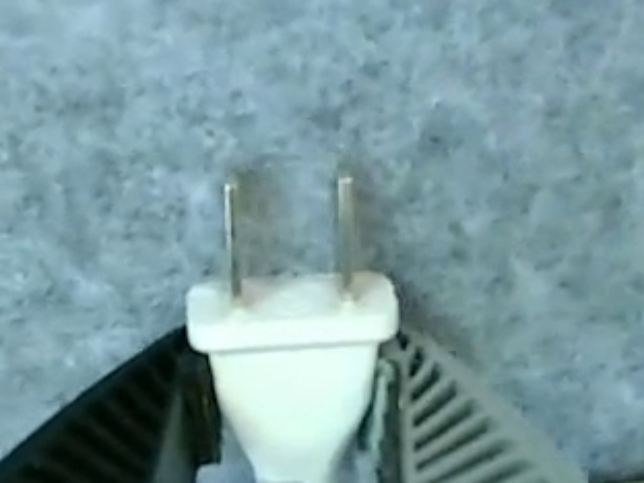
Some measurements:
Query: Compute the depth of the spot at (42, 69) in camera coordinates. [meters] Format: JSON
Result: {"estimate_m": 0.112}
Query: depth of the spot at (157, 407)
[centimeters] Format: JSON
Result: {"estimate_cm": 11.1}
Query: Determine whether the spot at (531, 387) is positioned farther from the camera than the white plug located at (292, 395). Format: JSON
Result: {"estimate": true}
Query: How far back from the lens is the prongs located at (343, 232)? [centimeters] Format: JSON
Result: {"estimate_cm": 12.6}
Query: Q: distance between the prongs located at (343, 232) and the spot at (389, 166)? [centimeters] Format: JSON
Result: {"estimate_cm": 1.1}
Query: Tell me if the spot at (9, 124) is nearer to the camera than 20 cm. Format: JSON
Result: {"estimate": true}
